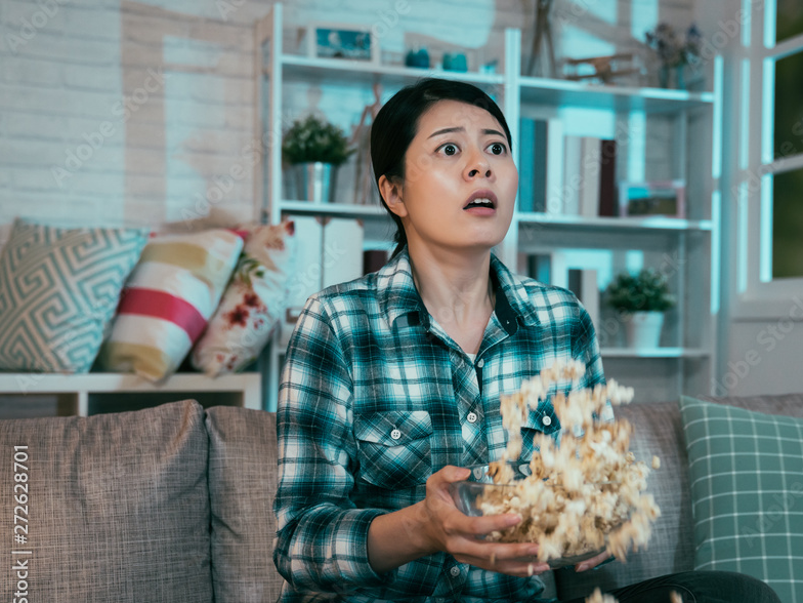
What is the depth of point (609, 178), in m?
3.25
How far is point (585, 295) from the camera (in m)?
3.26
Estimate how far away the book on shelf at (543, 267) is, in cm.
318.4
